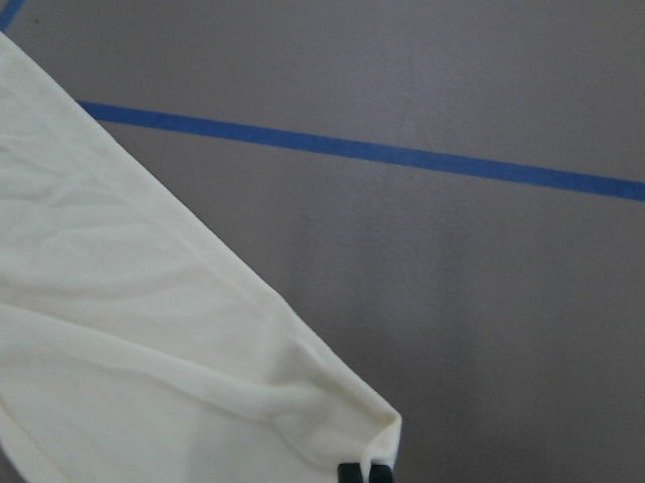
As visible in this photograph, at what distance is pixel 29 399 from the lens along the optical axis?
18.4 cm

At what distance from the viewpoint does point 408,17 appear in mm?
266

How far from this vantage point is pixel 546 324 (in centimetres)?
19.3

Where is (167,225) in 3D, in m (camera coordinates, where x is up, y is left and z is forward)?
(0.006, 0.071, 0.211)

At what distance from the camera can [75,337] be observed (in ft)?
0.628

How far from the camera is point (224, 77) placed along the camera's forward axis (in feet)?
0.826

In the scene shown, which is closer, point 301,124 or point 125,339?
point 125,339

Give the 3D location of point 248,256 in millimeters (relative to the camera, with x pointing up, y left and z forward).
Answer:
(-7, 34, 209)

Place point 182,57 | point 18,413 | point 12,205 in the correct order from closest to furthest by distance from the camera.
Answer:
point 18,413 → point 12,205 → point 182,57

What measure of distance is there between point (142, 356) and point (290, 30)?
0.626ft

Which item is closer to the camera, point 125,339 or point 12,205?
point 125,339

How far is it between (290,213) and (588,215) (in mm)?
136

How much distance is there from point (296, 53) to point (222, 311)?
0.149 meters

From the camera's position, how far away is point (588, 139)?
229 millimetres

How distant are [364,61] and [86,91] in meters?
0.151

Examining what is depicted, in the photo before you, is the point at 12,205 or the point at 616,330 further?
the point at 12,205

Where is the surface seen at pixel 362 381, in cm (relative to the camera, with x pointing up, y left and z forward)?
(-5.4, -1.5, 17.8)

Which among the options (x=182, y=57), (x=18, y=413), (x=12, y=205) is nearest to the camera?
(x=18, y=413)

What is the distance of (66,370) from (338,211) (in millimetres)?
132

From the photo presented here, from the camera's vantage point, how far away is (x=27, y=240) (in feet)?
0.696

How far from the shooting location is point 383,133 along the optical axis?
0.767 ft

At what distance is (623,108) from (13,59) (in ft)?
1.082

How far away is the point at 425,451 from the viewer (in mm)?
175
